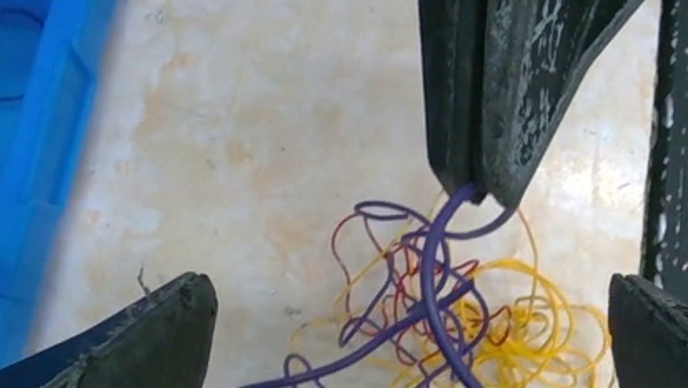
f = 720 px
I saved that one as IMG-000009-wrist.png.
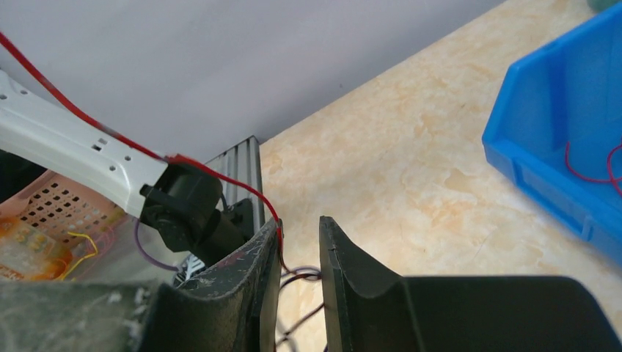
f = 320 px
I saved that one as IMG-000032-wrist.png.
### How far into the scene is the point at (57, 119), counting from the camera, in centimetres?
Around 32.1cm.

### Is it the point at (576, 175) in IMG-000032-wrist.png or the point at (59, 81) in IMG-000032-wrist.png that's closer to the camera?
The point at (576, 175) in IMG-000032-wrist.png.

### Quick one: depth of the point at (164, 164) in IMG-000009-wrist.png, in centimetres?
Around 36.9cm.

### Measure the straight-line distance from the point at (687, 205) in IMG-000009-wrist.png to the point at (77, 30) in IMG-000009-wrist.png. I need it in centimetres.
Around 30.4cm.

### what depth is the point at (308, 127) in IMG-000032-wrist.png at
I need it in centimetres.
Around 59.2cm.

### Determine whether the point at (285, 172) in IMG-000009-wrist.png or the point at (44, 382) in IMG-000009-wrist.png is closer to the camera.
The point at (44, 382) in IMG-000009-wrist.png.

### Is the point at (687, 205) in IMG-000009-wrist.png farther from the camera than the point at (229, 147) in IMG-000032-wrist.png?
No.

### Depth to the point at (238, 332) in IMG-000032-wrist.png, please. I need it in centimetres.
Around 6.1cm.

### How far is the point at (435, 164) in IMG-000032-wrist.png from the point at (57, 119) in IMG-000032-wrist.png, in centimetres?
Around 41.3cm.

